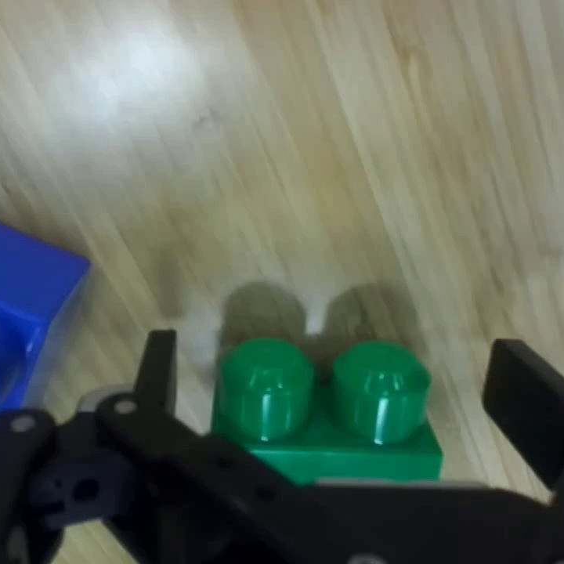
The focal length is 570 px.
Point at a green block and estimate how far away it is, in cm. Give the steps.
Pixel: (352, 432)
Edges: (213, 410), (423, 414)
Span in the image = √((423 - 213)² + (414 - 410)²) = 210 px
Real span ≈ 5.6 cm
Distance = focal length · real span / span in the image = 570 · 5.6 / 210 = 15.2 cm
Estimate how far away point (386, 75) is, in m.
0.143
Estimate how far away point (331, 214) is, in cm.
15.8
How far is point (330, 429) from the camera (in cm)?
15.5
